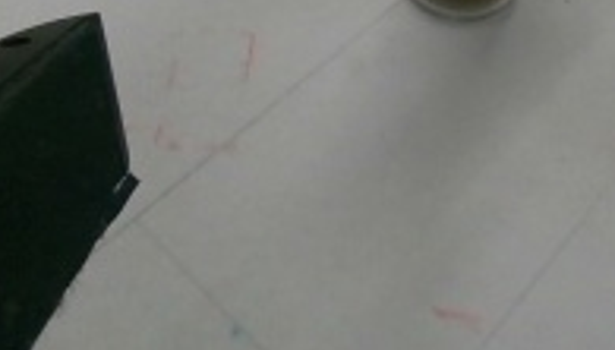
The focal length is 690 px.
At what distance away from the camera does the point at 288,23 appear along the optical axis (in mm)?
221

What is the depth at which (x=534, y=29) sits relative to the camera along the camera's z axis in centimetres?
21.9

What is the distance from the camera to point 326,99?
20.9cm

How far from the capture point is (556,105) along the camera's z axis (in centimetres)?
20.6

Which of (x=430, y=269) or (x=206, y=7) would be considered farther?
(x=206, y=7)

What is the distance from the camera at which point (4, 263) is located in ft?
0.236

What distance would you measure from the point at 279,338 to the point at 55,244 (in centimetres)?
10.8

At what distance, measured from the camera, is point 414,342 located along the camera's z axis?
0.582ft

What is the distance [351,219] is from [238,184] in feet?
0.109

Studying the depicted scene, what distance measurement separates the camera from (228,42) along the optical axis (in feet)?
0.717

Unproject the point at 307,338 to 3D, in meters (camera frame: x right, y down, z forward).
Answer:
(0.001, 0.041, 0.179)

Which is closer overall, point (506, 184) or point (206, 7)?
point (506, 184)

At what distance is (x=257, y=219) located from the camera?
0.193 metres

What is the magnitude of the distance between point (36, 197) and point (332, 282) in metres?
0.118

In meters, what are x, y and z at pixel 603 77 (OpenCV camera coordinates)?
(0.097, -0.031, 0.210)

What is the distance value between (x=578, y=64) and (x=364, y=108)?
0.073 m

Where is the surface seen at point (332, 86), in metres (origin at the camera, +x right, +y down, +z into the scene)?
(0.008, -0.027, 0.211)

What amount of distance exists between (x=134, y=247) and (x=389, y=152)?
0.242 ft

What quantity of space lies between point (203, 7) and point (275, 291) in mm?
97

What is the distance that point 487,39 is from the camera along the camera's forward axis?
21.7 centimetres

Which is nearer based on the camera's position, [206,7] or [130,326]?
[130,326]
